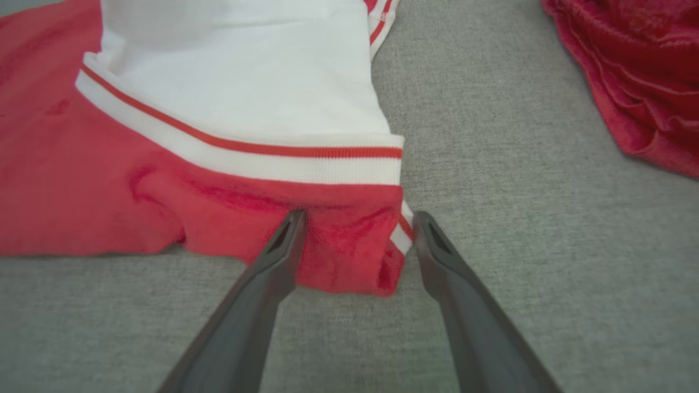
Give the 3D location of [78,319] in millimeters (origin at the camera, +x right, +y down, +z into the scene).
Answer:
(-106, 47, 99)

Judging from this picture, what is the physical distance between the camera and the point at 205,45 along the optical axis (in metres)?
0.137

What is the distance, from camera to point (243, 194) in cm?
10.3

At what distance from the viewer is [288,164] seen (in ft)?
0.320

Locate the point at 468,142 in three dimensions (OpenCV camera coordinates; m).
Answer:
(0.052, -0.024, 0.117)

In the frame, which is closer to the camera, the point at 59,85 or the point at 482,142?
the point at 482,142

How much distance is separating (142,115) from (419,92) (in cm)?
12.8

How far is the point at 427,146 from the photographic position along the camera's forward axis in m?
0.118

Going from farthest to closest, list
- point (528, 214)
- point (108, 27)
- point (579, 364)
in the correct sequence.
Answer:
point (108, 27), point (528, 214), point (579, 364)

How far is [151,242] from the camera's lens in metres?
0.104

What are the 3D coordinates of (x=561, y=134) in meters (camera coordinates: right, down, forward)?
(0.093, -0.028, 0.116)

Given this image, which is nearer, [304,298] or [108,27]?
[304,298]

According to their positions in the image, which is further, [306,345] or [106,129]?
[106,129]

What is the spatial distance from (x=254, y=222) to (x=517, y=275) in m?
0.096

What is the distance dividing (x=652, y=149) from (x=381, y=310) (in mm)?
125

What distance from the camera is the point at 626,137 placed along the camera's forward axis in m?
0.111

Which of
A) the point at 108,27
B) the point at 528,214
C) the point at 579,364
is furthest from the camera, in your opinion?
the point at 108,27

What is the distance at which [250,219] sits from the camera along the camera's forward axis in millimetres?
100

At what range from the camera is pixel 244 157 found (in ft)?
0.333

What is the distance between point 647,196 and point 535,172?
4.4cm

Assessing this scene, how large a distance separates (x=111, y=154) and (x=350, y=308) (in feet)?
0.397

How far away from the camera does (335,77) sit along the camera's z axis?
0.118m

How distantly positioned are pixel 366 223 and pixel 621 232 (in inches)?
3.77
